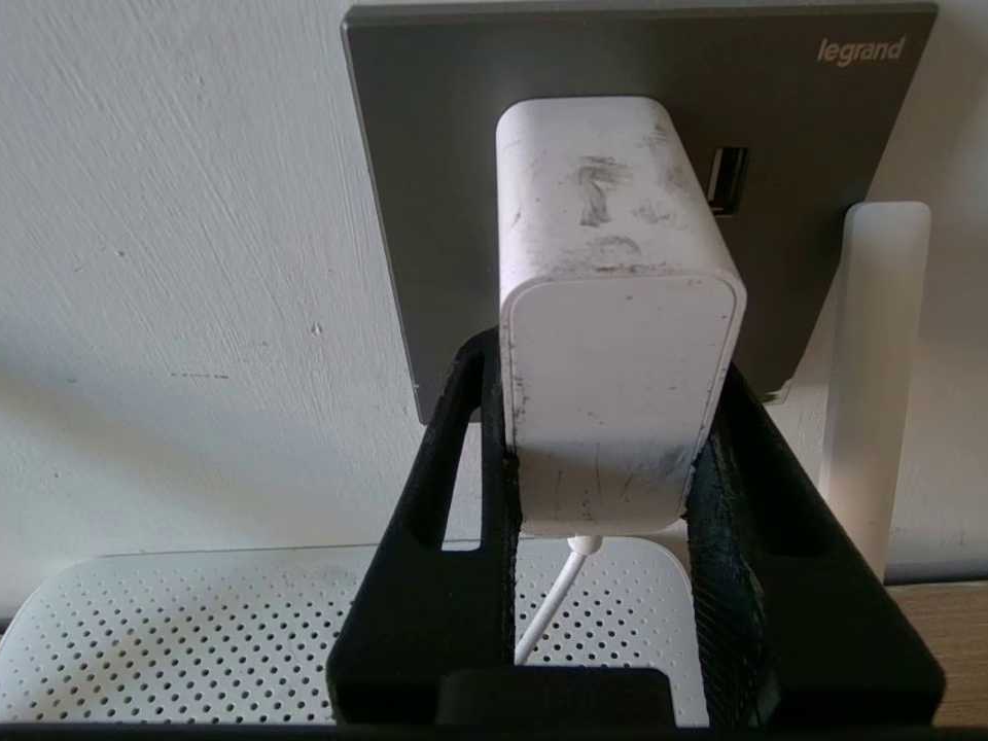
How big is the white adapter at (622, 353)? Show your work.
Real span ≈ 7.4 cm
Endpoints: (618, 96), (625, 532)
Span in the image = √((625 − 618)² + (532 − 96)²) = 436 px
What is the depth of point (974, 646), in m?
0.215
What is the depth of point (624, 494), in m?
0.113
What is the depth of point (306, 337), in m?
0.156
